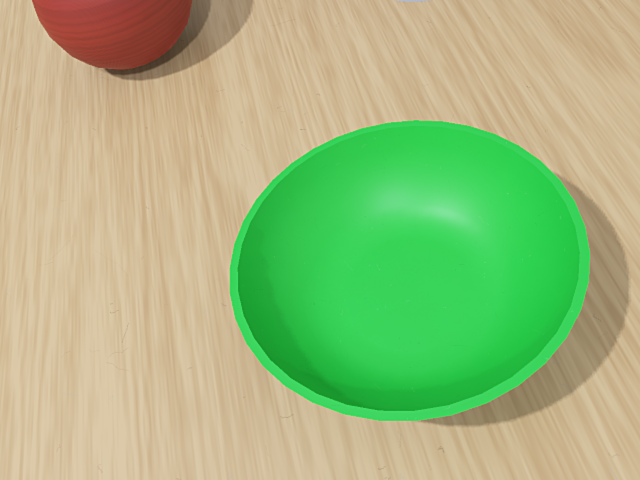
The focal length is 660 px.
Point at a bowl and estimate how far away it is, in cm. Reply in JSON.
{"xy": [409, 270], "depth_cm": 24.8}
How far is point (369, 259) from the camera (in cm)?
25.5
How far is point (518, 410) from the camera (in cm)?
21.4
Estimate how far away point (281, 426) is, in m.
0.227
